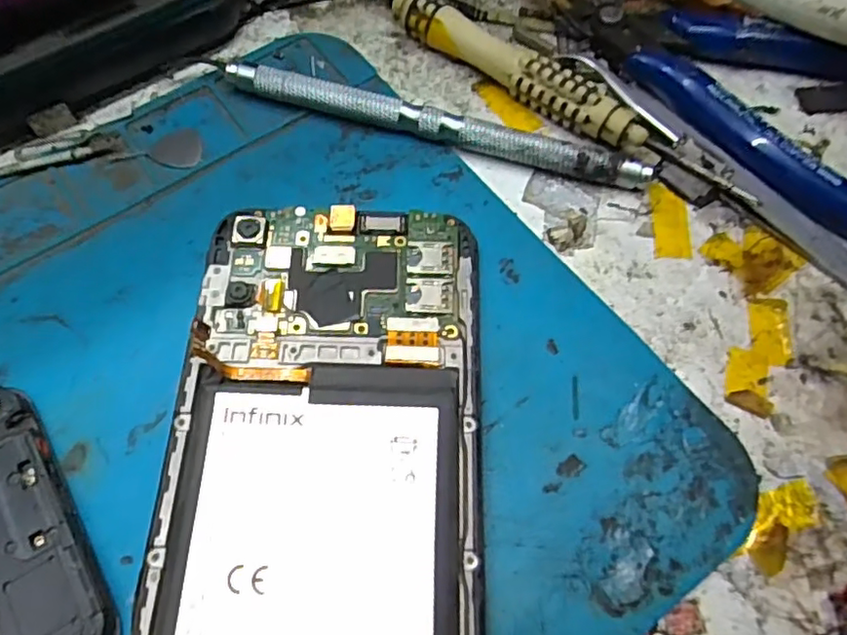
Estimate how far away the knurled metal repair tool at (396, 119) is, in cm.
18.5
